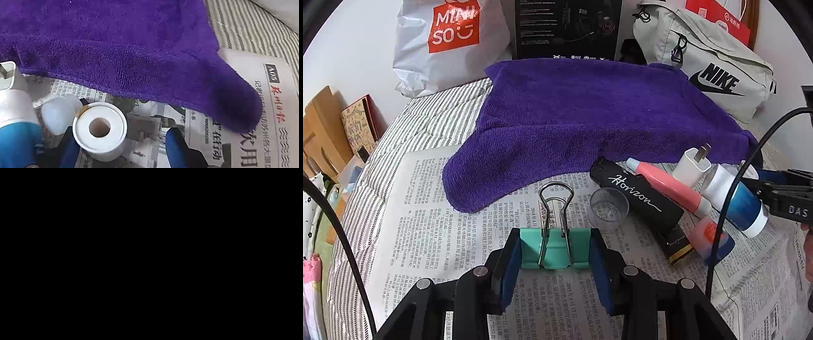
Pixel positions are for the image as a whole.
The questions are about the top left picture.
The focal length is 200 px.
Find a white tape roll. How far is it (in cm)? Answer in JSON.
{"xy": [101, 131], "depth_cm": 11.4}
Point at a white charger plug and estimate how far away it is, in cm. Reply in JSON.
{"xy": [2, 77], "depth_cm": 12.5}
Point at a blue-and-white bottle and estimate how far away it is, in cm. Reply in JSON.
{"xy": [15, 129], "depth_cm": 9.9}
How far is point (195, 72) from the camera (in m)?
0.120
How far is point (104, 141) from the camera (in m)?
0.102
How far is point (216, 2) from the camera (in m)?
0.219
